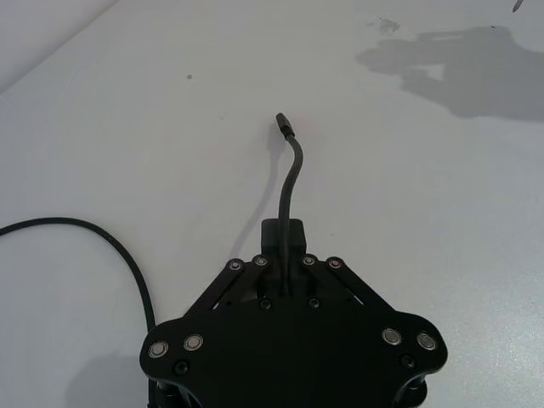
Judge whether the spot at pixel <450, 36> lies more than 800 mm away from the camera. No.
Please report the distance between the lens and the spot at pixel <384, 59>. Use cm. 32.2 cm.
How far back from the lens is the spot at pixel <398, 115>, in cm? 28.0 cm.
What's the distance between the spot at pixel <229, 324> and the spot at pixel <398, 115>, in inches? 9.5 in.
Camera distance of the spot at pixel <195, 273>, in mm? 209 mm.
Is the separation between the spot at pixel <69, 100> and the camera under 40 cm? Yes.
